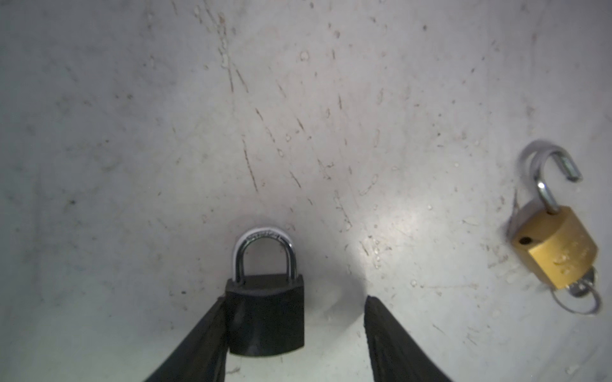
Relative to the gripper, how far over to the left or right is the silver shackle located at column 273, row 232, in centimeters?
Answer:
1.1cm to the left.
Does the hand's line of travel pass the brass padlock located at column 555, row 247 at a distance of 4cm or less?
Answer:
No.
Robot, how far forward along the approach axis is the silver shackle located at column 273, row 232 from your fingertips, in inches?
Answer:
0.5in.
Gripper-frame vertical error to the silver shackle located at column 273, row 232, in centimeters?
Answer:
3.1cm up.
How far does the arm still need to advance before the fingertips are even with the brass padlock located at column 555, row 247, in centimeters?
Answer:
0.6cm.
